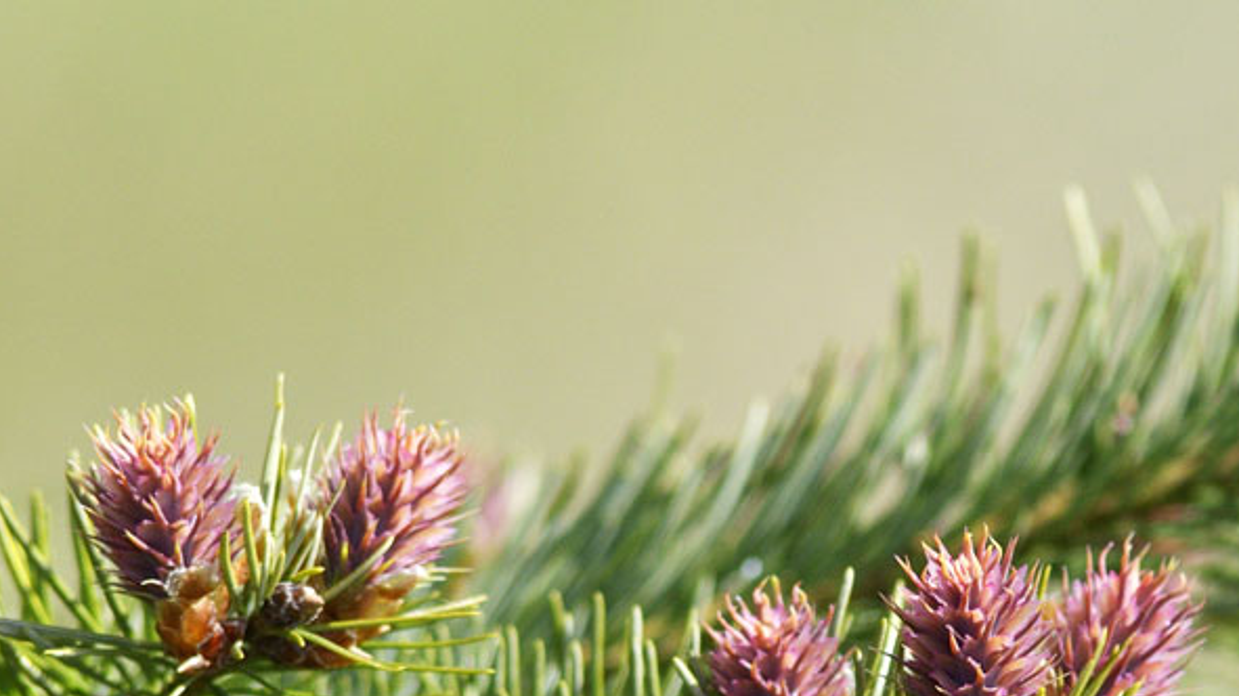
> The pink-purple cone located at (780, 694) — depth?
I'd say 280 mm.
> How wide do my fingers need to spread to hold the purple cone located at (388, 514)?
Probably around 14 mm.
